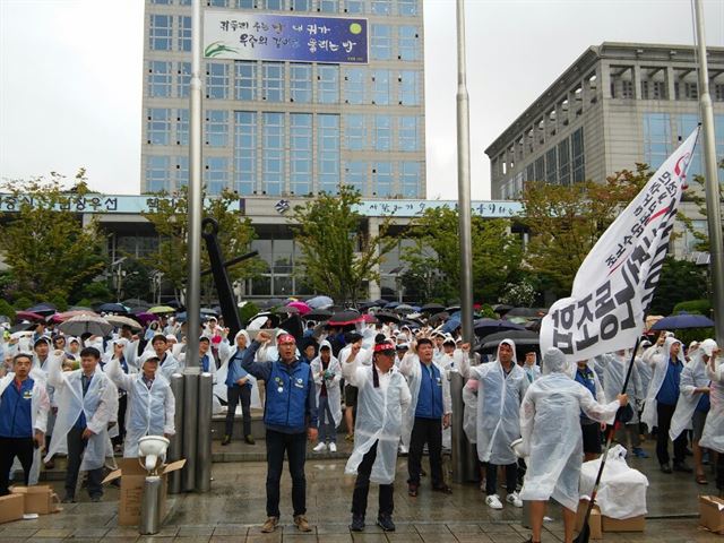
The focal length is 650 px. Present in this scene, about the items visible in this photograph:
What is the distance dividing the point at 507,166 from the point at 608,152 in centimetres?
2500

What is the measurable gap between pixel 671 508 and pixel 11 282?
32.0 metres

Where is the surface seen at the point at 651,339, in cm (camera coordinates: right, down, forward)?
(678, 161, 1522)

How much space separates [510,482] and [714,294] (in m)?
4.82

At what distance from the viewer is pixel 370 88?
4981cm

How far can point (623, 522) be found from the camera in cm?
659

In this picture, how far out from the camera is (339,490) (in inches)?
322

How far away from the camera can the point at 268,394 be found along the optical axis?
653 centimetres

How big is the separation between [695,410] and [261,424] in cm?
656

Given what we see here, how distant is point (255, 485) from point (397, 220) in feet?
121

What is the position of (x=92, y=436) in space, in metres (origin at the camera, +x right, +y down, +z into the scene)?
(-3.23, 1.97, 7.76)

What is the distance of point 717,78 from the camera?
2088 inches

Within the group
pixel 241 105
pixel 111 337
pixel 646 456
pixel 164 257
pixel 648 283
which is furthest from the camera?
pixel 241 105

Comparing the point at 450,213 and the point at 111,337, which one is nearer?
the point at 111,337

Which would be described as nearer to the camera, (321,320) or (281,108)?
(321,320)

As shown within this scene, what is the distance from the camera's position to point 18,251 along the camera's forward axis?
1067 inches

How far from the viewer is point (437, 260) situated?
3516 centimetres

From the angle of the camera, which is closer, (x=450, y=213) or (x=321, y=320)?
(x=321, y=320)

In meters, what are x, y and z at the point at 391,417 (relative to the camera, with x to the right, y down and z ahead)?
(0.31, 1.52, 6.73)

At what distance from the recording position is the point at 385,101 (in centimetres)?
4994

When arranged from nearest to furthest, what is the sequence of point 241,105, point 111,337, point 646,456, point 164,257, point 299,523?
point 299,523 < point 646,456 < point 111,337 < point 164,257 < point 241,105

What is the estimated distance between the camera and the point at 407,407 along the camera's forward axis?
7.55 meters

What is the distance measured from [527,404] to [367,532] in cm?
206
